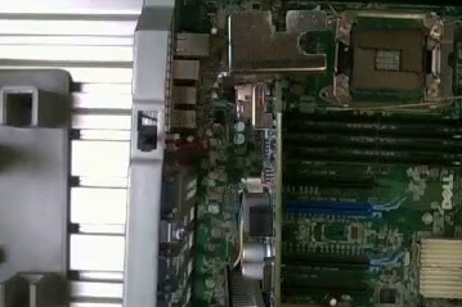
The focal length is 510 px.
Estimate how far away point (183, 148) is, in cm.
37.8
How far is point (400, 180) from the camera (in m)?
0.39
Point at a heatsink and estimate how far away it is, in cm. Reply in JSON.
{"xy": [449, 261], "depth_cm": 38.2}
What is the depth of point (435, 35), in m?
0.39
